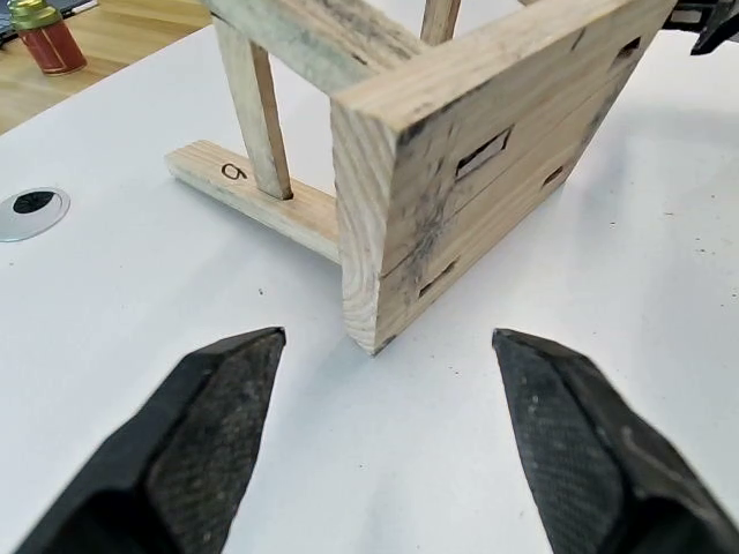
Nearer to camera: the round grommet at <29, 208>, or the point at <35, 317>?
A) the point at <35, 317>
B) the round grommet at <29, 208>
A
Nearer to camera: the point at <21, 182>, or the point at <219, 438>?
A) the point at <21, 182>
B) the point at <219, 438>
B
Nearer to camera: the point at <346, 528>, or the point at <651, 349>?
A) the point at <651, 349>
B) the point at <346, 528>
B
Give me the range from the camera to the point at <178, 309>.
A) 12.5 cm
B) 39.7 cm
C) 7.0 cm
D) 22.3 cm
D
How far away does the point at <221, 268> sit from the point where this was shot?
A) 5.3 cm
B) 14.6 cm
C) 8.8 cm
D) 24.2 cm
D
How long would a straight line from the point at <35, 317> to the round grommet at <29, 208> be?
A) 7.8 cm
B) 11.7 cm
B
